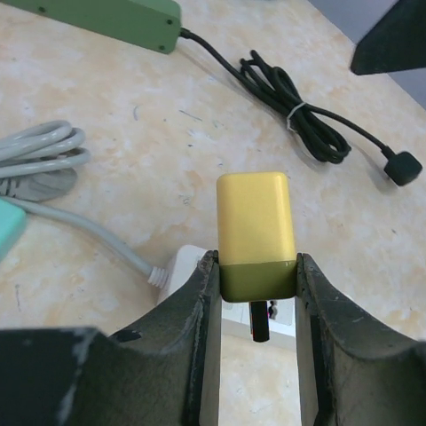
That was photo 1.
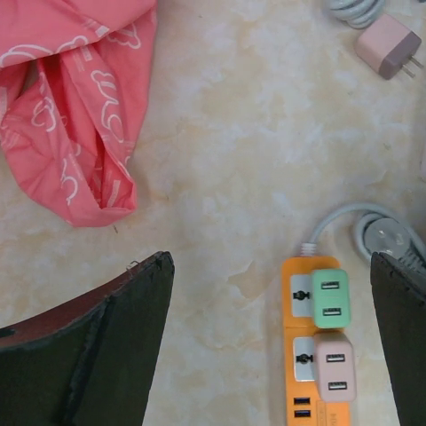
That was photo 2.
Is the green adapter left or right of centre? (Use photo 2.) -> right
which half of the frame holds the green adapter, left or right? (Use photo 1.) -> left
